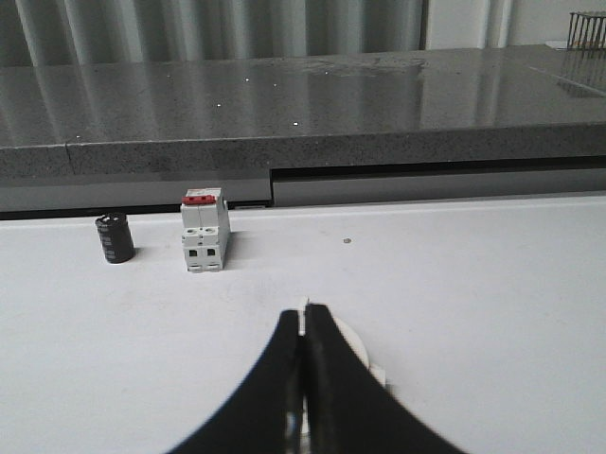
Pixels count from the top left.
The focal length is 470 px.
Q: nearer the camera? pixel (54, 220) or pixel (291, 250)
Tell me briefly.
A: Should be pixel (291, 250).
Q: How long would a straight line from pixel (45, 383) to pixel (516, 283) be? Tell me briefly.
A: Estimated: 39.9 centimetres.
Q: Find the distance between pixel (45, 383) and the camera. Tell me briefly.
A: It's 34.4 centimetres away.
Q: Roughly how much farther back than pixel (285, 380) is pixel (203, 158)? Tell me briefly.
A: About 46.3 centimetres.
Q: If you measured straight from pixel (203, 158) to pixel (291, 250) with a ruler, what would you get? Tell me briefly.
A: Roughly 15.4 centimetres.
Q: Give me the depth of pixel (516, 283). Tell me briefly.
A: Estimated at 43.1 centimetres.
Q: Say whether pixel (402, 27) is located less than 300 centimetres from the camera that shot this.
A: yes
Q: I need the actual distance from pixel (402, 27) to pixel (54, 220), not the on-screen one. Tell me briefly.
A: approx 82.3 centimetres
